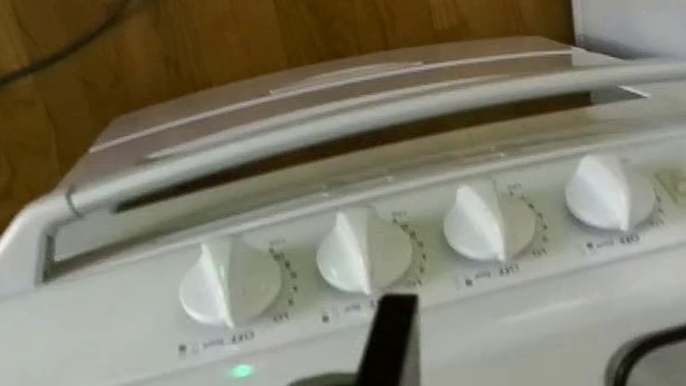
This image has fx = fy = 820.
### Find the depth of point (377, 193). Answer in cm. Reply in plain English.
Approximately 48.2 centimeters.

### Need the farther of point (222, 379) and point (297, 218) from the camera. Reply in plain English.
Point (297, 218) is more distant.

### Between point (44, 5) and point (447, 252), which is at greater depth? Reply in plain English.
point (44, 5)

### Distance between point (135, 26) and point (44, 5) please
Answer in cm. Reply in plain English.
I get 11.5 centimeters.

